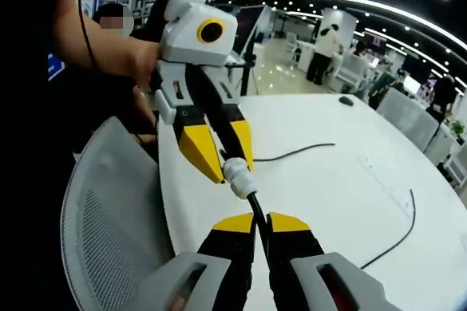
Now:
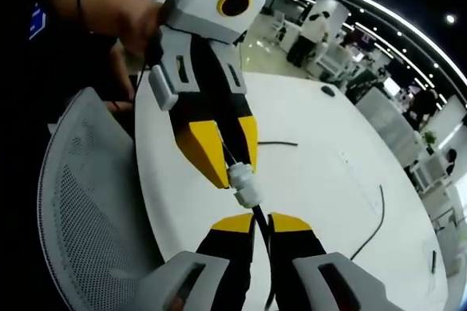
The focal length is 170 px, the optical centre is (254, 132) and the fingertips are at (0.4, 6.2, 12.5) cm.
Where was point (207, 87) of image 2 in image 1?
[200, 101]
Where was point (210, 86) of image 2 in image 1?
[203, 100]
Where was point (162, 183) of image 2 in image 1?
[184, 201]
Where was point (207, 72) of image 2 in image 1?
[200, 90]
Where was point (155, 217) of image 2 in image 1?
[176, 231]
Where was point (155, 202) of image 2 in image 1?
[178, 219]
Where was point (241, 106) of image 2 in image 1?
[233, 113]
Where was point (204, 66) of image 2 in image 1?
[198, 86]
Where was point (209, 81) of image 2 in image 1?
[202, 96]
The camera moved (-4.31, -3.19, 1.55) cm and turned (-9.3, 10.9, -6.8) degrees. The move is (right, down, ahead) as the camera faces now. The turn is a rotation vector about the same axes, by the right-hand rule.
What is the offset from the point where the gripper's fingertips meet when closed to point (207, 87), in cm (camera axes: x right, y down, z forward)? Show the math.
Match in image 1: (200, 101)
Lens distortion: small
Without the rotation = (200, 101) rotated by (9.3, -10.9, 6.8) degrees = (164, 58)
Disparity in x = 164 - 207 = -43 px
Pixels from centre = 164 - 254 = -90 px
Depth = (focal length * move right - pixels from centre * move ahead) / disparity = (170 * (-4.31) - (-90) * 1.55) / (-43) = (-732.7 - (-139.5)) / (-43) = -593.2 / (-43) = 13.8 cm
Right of the camera: about -4.1 cm
Down from the camera: about -3.9 cm
Offset = (right, down, depth) - fingertips = (-4.1, -3.9, 13.8) - (0.4, 6.2, 12.5) = (-4.5, -10.1, 1.3) cm
If I closed now, would that point be between the fingertips? no
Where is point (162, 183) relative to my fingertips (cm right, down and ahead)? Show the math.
Match in image 1: (184, 201)
Lens distortion: too large to triangulate
Depth by eye: about 26.8 cm
Right of the camera: about -17.0 cm
Down from the camera: about 9.5 cm
Offset = (right, down, depth) - fingertips = (-17.0, 9.5, 26.8) - (0.4, 6.2, 12.5) = (-17.4, 3.3, 14.3) cm
If I closed now, would that point be between the fingertips? no
